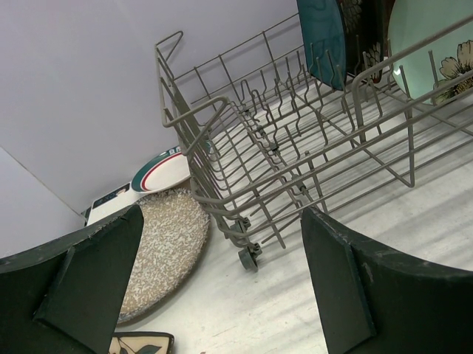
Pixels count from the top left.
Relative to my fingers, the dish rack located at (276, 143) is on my right.
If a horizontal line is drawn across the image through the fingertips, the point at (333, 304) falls below it.
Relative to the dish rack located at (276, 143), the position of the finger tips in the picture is lower.
